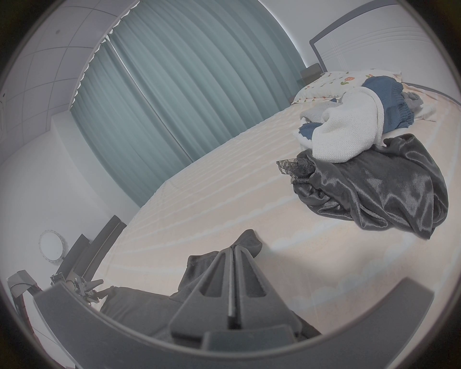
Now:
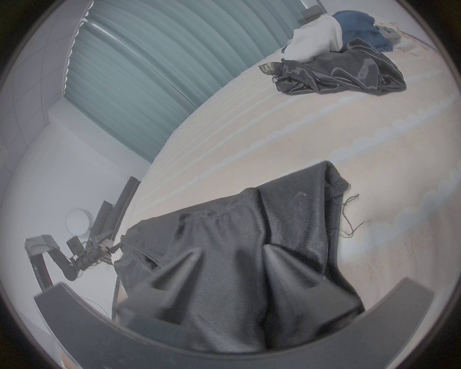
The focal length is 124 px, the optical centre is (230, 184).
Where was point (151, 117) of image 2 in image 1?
[146, 160]
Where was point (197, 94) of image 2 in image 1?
[194, 147]
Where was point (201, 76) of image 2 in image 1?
[200, 130]
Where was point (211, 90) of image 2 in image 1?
[209, 146]
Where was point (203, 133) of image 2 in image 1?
[192, 216]
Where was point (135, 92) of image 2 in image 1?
[134, 132]
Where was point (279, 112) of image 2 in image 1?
[303, 250]
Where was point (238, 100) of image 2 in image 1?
[237, 182]
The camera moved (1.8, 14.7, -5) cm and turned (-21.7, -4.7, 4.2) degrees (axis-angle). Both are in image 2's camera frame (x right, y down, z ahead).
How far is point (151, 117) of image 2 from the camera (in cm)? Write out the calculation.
In image 1: (146, 160)
Lens distortion: too large to triangulate
Depth by eye: about 152.4 cm
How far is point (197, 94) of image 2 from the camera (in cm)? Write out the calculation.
In image 1: (194, 147)
Lens distortion: too large to triangulate
Depth by eye: about 128.6 cm
